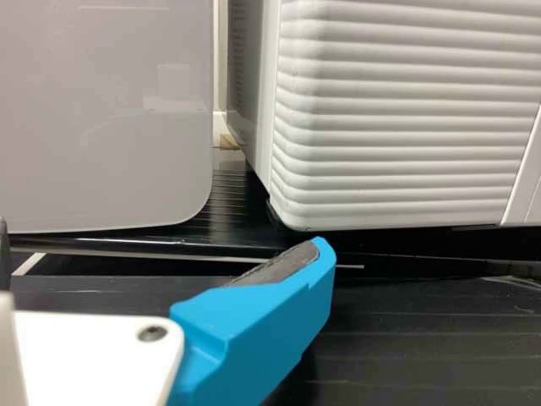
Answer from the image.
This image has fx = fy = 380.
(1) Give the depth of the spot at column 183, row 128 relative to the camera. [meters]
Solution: 0.249 meters.
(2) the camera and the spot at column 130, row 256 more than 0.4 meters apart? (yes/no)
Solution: No.
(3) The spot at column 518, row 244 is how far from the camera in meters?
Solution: 0.309 meters.
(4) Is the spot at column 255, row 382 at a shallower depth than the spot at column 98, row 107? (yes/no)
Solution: Yes.
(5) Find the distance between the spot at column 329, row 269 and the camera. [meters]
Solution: 0.117 meters.
